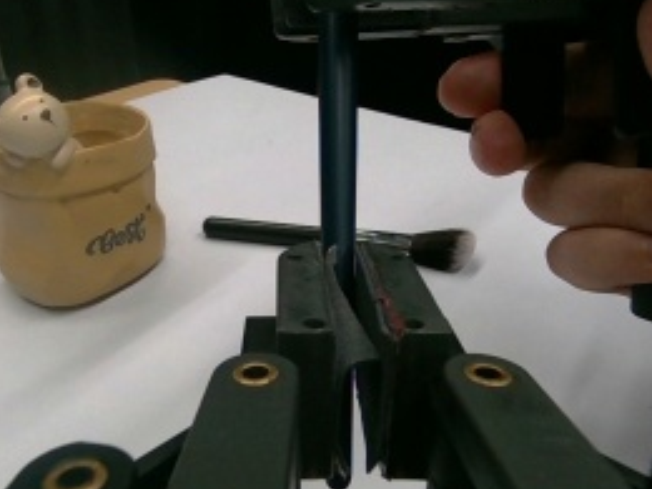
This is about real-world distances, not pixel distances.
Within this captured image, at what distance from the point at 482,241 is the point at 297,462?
0.28m

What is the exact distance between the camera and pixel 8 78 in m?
1.57

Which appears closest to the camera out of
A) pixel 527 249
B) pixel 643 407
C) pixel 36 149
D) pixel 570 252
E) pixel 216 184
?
pixel 570 252

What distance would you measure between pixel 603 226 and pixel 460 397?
120 mm

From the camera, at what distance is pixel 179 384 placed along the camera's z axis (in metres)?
0.22

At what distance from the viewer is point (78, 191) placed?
8.92 inches

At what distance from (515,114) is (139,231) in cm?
17.6

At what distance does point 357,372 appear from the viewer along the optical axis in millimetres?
86

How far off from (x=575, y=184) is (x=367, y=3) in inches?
3.92

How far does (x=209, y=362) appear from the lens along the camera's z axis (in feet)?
0.76

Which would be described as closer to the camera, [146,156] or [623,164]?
[623,164]

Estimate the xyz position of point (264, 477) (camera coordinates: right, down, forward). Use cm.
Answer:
(-0.6, 2.4, 5.4)

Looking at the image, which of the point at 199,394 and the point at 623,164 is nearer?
the point at 623,164

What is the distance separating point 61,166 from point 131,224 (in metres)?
0.05

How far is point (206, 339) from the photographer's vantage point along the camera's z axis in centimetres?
24.2

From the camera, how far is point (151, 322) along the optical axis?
9.83 inches

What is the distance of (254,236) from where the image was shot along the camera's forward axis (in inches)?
12.24

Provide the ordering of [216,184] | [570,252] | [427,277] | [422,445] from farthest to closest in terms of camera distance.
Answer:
[216,184]
[427,277]
[570,252]
[422,445]

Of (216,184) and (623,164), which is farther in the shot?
(216,184)

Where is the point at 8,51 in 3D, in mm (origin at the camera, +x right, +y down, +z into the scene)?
(-928, -566, 1541)

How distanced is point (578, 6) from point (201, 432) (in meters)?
0.14

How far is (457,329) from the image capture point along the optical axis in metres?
0.26

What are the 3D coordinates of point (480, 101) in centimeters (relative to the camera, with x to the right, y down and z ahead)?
(4.9, -4.5, 17.9)
